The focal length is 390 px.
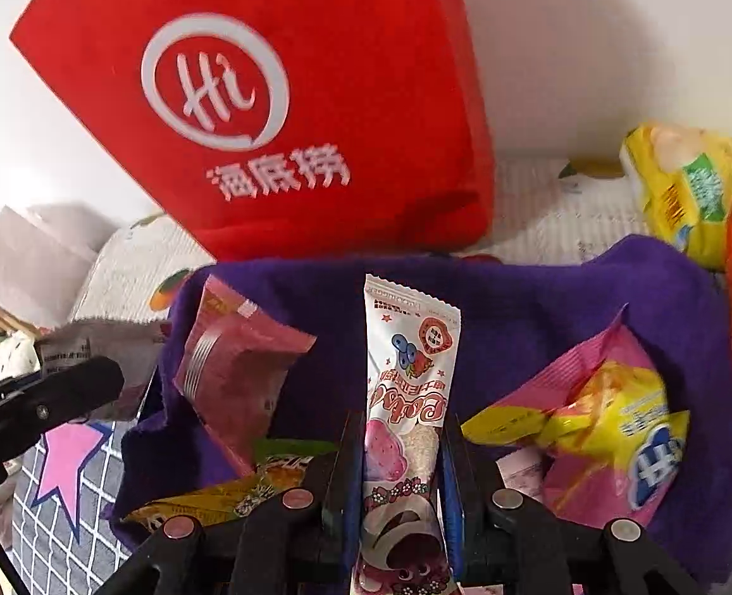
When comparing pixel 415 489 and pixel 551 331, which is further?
pixel 551 331

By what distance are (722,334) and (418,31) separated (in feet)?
0.62

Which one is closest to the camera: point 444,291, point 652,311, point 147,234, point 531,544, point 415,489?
point 531,544

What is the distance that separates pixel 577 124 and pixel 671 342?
0.637ft

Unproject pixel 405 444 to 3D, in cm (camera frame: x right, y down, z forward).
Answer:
(1.1, 4.0, 10.1)

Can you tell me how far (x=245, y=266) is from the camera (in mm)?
260

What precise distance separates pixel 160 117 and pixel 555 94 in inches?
10.47

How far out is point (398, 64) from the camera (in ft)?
0.46

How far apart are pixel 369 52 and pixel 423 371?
125mm

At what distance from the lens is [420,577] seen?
0.08 meters

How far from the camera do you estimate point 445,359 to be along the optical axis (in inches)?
4.48

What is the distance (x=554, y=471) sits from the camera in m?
0.12

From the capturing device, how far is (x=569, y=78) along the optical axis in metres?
0.22

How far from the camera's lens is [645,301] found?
0.16 m

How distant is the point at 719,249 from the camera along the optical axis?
153 millimetres

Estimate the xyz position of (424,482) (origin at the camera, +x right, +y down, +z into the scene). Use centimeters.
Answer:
(1.5, 4.9, 9.5)

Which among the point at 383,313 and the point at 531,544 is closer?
the point at 531,544

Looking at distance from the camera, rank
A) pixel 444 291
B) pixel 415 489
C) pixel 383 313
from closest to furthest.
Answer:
pixel 415 489 → pixel 383 313 → pixel 444 291

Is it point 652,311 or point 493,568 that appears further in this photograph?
point 652,311

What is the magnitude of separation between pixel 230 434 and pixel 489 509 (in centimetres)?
16.9

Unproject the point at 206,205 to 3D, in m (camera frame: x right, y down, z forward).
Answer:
(-0.111, -0.065, 0.250)

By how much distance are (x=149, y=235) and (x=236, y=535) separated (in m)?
0.44

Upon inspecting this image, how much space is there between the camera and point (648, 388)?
0.11 metres
